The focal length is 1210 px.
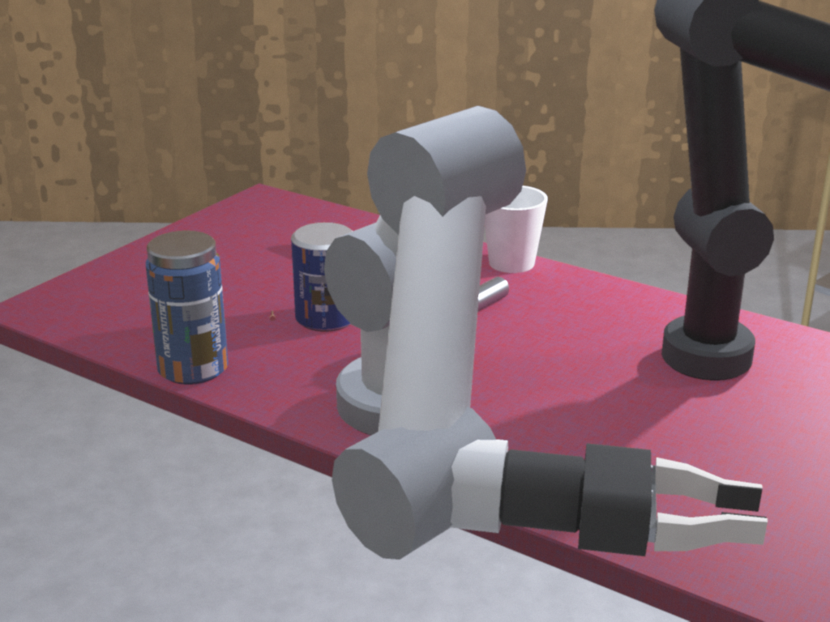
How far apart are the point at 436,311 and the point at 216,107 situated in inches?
111.87

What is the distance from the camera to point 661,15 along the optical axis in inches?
46.70

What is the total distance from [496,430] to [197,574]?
128.7 cm

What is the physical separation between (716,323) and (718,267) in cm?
7.6

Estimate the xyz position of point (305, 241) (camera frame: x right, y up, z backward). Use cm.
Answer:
(-12.3, 7.8, -137.5)

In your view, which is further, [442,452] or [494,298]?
[494,298]

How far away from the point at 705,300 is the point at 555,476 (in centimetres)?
41.1

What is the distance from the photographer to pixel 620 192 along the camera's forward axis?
3.802m

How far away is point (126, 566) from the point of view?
236.7 centimetres

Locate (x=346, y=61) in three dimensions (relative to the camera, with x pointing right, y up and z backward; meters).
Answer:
(-0.205, 0.749, -3.638)

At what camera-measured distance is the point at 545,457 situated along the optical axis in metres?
0.979

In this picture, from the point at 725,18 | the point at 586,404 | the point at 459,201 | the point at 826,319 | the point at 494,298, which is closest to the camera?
the point at 459,201

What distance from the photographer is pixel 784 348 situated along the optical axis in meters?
1.378

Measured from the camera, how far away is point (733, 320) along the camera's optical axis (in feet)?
4.291

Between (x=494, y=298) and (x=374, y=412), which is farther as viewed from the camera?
(x=494, y=298)

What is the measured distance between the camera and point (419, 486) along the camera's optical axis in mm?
944

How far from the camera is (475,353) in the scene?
53.89 inches
